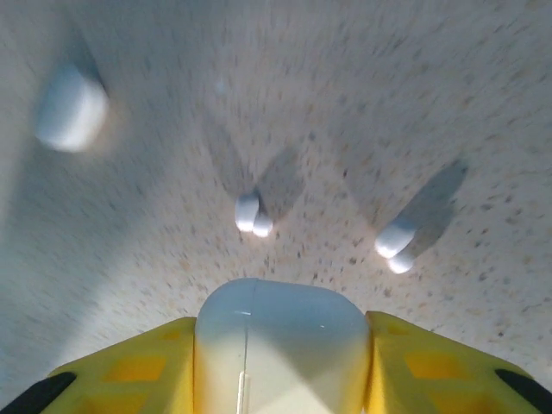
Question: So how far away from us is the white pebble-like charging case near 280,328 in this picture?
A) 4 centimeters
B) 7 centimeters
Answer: B

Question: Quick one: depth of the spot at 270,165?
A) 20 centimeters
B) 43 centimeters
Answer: A

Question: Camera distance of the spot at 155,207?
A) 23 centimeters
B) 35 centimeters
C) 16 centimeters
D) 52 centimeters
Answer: A

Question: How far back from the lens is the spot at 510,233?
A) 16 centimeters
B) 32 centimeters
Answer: A

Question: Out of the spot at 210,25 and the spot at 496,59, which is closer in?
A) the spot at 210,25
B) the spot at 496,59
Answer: B

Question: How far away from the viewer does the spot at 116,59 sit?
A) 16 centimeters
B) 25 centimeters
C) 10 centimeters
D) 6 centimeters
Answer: B

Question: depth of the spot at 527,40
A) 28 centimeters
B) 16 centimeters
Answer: B

